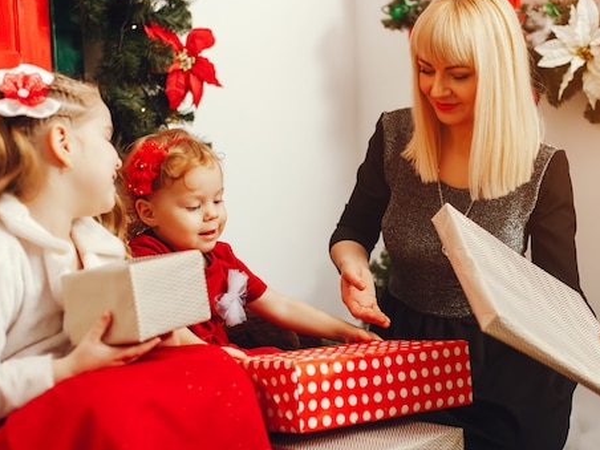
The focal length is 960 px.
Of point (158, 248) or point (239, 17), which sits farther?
point (239, 17)

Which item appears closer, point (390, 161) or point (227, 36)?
point (390, 161)

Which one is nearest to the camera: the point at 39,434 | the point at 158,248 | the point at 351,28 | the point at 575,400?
the point at 39,434

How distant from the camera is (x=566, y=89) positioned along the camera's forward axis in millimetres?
2758

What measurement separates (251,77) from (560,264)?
1.34 m

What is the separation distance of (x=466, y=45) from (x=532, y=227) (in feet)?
1.41

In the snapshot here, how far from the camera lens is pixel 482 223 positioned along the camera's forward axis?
2125 mm

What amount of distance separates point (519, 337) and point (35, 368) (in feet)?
2.54

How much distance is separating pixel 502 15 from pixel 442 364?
774mm

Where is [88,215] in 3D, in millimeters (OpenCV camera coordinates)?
(-383, -17, 1752)

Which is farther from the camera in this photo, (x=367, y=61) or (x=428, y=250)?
(x=367, y=61)

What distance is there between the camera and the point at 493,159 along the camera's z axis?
2078 millimetres

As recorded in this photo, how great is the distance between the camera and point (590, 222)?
9.30 feet

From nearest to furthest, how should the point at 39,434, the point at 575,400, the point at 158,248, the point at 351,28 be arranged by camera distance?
the point at 39,434 → the point at 158,248 → the point at 575,400 → the point at 351,28

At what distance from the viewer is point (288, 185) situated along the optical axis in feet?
10.5

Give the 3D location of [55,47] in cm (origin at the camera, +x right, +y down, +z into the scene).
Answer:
(-62, -45, 244)

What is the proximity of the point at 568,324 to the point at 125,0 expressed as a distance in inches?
53.2

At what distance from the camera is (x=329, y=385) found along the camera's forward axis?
1.72 meters

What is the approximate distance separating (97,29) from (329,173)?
1136 millimetres

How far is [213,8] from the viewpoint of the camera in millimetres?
2951

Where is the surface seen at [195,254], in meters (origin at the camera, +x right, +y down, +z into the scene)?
(-0.17, 0.05, 1.60)

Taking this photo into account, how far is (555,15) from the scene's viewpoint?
2.72 m

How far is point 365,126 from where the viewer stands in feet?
11.2
